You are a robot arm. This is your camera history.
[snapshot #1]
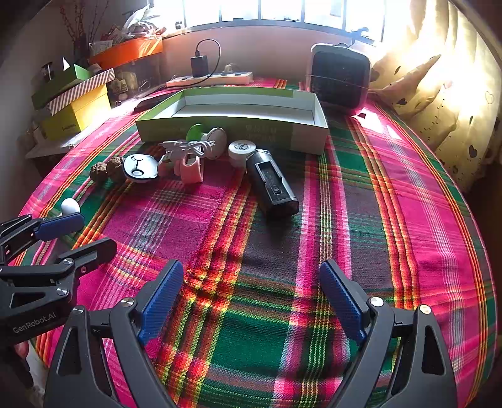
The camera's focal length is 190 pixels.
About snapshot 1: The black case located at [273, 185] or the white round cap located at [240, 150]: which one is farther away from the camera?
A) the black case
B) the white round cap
B)
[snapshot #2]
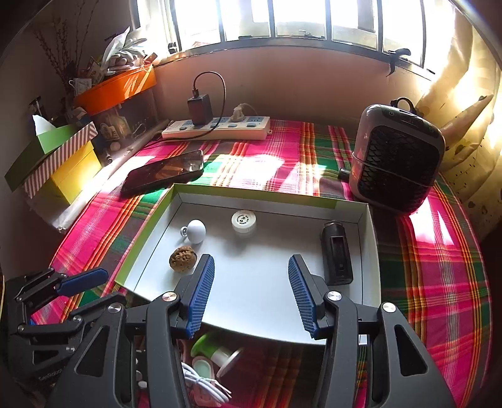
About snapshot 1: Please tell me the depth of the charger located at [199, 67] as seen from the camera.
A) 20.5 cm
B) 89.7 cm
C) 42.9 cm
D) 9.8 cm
C)
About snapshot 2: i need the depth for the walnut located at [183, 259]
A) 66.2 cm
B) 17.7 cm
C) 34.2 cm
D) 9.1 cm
B)
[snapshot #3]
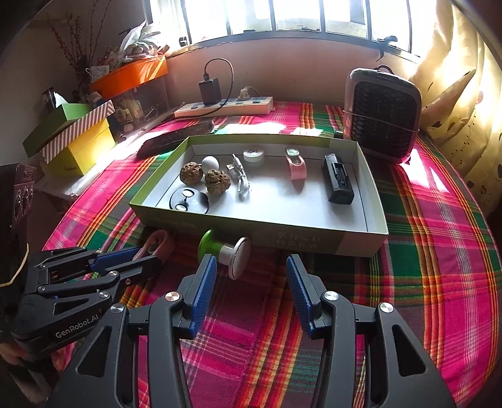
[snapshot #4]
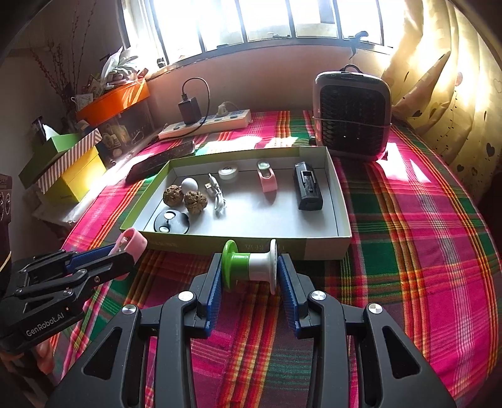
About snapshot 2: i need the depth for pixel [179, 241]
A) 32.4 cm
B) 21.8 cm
B)
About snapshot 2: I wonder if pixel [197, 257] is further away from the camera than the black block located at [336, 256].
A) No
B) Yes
B)
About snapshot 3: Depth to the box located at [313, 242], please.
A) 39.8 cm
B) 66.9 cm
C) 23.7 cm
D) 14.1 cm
D)
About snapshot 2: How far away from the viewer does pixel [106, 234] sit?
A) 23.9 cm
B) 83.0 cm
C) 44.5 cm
A)
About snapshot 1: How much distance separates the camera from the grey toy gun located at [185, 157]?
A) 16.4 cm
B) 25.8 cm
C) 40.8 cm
A)
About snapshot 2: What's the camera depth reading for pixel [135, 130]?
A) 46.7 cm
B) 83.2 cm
A)
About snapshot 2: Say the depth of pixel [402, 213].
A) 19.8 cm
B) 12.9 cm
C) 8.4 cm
A)
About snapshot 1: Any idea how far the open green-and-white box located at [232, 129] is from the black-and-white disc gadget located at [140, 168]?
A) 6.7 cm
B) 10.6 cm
B)
